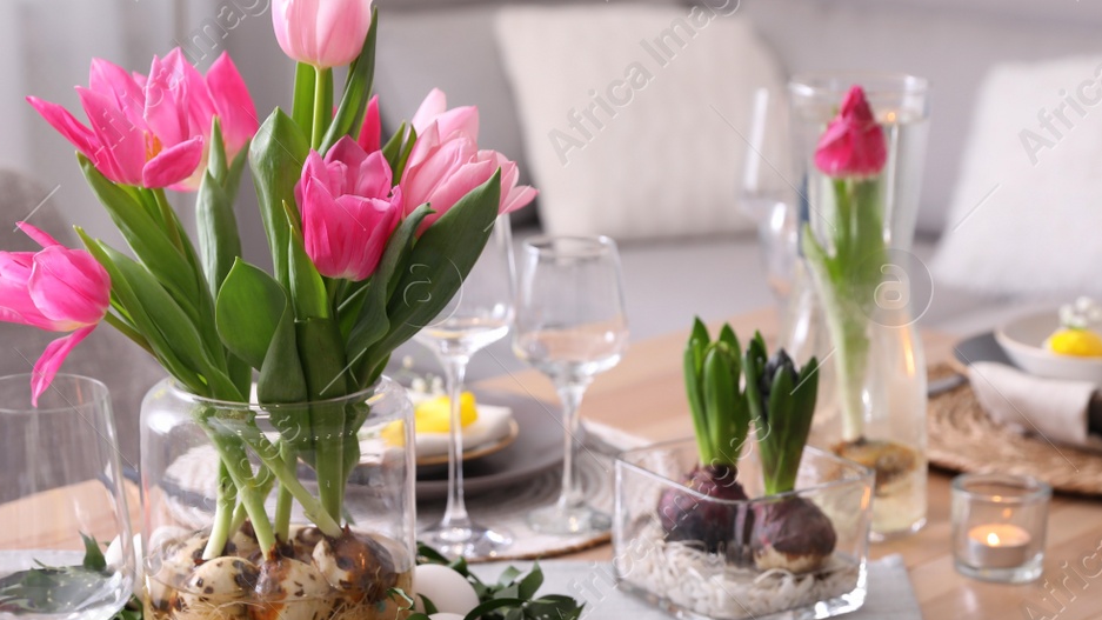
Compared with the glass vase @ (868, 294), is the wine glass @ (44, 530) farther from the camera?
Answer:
No.
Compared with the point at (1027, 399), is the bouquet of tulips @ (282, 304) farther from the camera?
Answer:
No.
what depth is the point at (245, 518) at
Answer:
The estimated depth of the point at (245, 518) from the camera is 147.9 cm.
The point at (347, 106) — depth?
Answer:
The distance from the camera to the point at (347, 106) is 145.3 cm.
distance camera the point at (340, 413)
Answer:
Looking through the camera, the point at (340, 413) is about 145.2 cm away.
